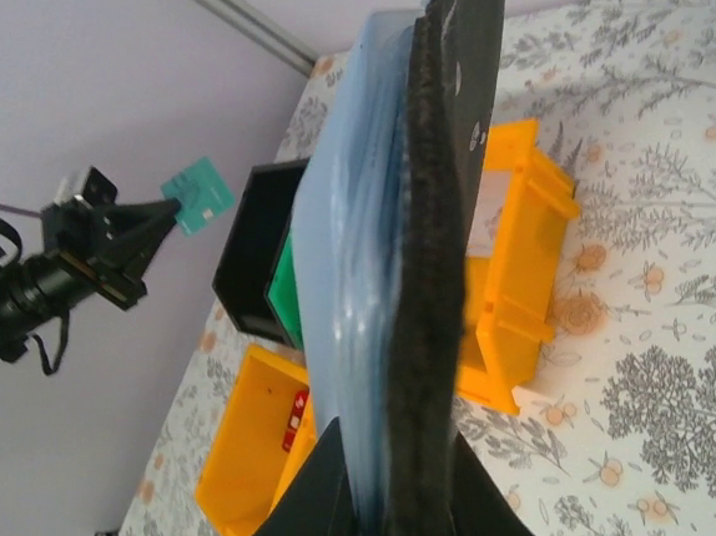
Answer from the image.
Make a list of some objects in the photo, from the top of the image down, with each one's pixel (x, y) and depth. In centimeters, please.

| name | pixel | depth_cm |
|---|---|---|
| black plastic bin | [258, 233] | 59.7 |
| green object | [282, 293] | 48.2 |
| yellow plastic bin | [508, 301] | 31.6 |

